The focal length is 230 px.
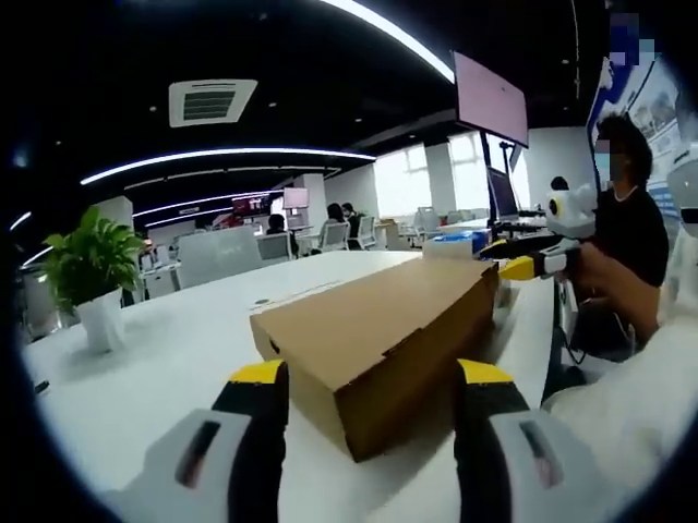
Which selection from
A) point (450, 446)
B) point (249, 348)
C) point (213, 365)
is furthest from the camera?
point (249, 348)

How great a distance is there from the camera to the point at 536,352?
0.693 feet

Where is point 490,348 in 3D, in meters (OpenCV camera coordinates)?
(0.161, 0.108, 0.251)

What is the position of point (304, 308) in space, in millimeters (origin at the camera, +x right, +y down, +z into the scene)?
(-62, 45, 225)

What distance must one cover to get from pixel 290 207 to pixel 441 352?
377.6cm

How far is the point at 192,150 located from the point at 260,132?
1201 millimetres

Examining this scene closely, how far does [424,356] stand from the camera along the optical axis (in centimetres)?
16.7

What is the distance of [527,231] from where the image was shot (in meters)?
0.700

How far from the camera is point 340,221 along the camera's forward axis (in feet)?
10.531

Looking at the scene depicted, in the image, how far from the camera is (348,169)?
5.865 meters

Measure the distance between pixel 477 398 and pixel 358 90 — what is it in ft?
11.577

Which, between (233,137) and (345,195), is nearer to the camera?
(233,137)

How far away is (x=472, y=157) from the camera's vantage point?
410.7 centimetres

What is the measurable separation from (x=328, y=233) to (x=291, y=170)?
10.784 feet

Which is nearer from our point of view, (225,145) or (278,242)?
(278,242)

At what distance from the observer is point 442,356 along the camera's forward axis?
193 mm

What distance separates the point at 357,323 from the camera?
182mm
